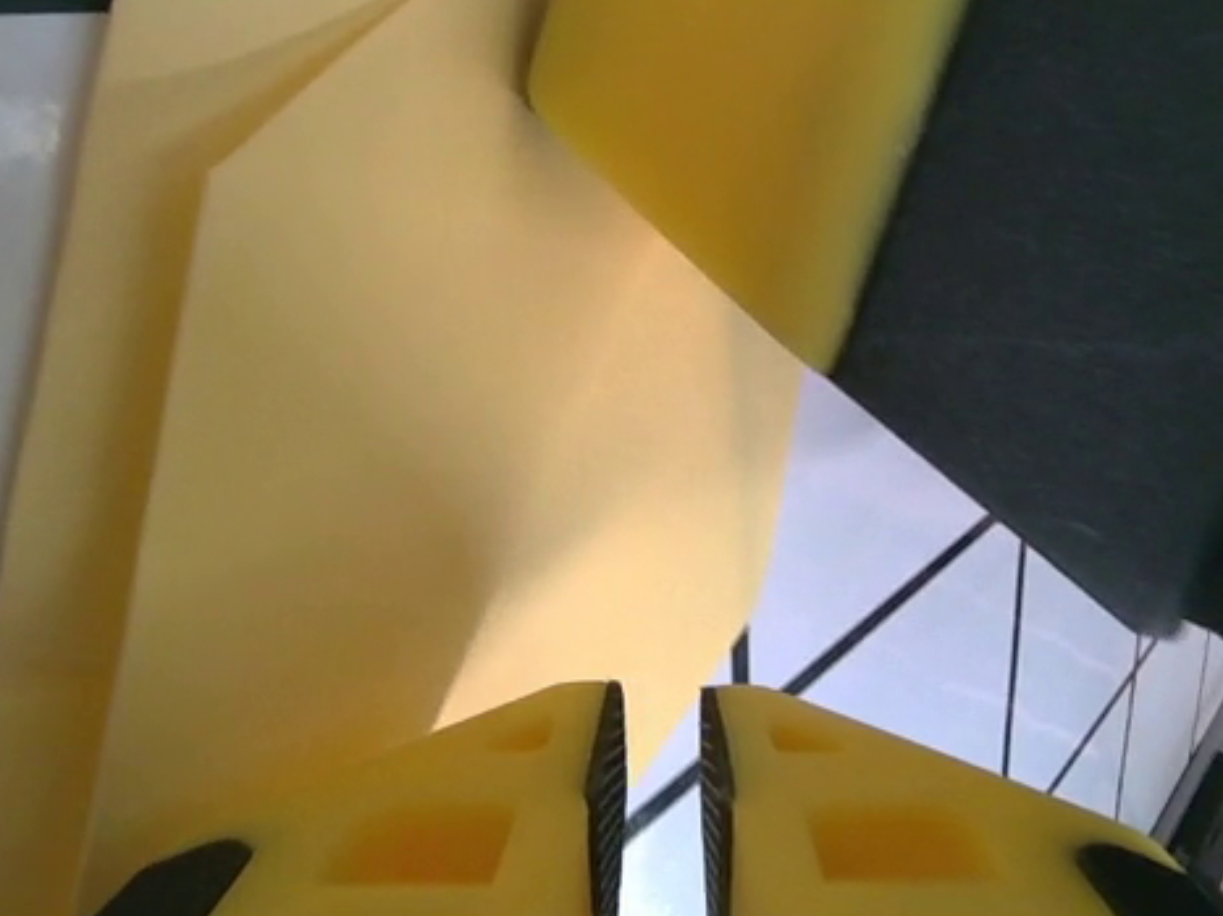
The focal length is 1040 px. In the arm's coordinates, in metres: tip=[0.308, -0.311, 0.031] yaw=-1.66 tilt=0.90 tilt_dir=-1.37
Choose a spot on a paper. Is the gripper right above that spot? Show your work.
Paper: pixel (392, 374)
Spot straight below the gripper: (506, 654)
Gap right in the image ~ -0.012 m
Gap up in the image ~ 0.032 m
Image right, in the arm's axes = (cos(yaw), sin(yaw)) = (cos(-1.66), sin(-1.66)) = (-0.089, -0.996)
Image up, in the arm's axes = (-sin(yaw), cos(yaw)) = (0.996, -0.089)
Move = gap right * image right + gap up * image up = -0.012 * (-0.089, -0.996) + 0.032 * (0.996, -0.089) = (0.033, 0.009) m
Goal = tip + move = (0.308, -0.311) + (0.033, 0.009) = (0.341, -0.302) m
Length of the move = sqrt(0.033**2 + 0.009**2) = 0.034 m
Lined up (within 0.02 m)? 0.034 >= 0.02, so no
